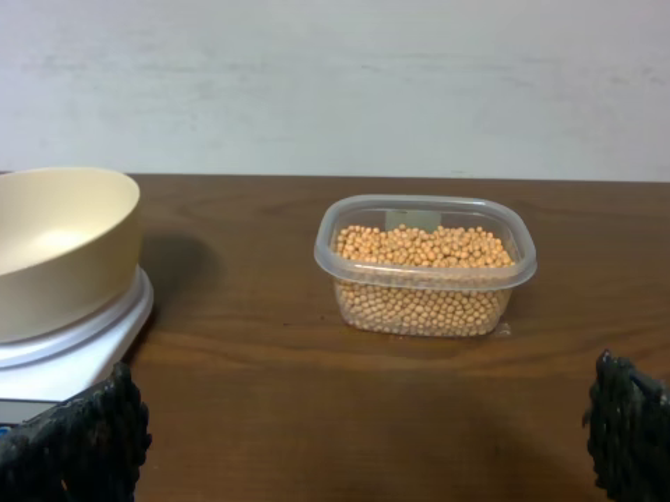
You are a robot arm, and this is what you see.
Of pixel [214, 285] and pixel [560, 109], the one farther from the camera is pixel [560, 109].
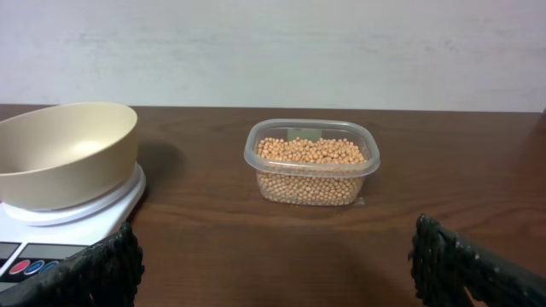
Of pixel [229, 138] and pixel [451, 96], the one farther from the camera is pixel [451, 96].
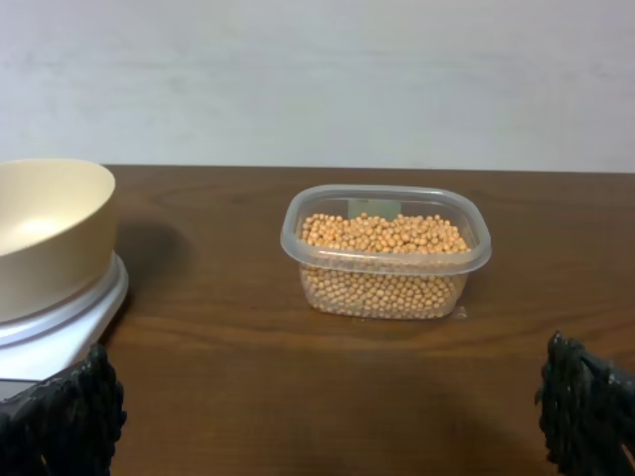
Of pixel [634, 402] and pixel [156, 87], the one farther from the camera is pixel [156, 87].
